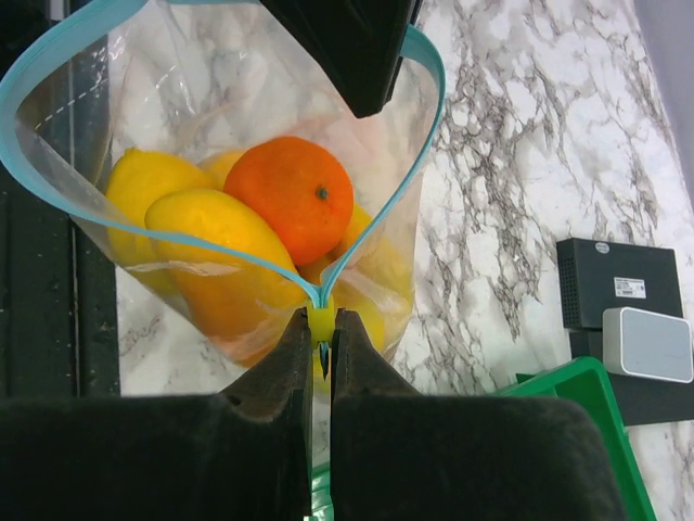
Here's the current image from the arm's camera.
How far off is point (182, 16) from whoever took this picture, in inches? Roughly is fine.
16 in

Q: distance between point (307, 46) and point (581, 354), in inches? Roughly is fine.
17 in

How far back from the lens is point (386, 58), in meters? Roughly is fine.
0.15 m

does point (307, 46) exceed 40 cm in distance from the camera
Nope

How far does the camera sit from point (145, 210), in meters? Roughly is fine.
0.20 m

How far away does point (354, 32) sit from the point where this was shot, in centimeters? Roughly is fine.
15 cm

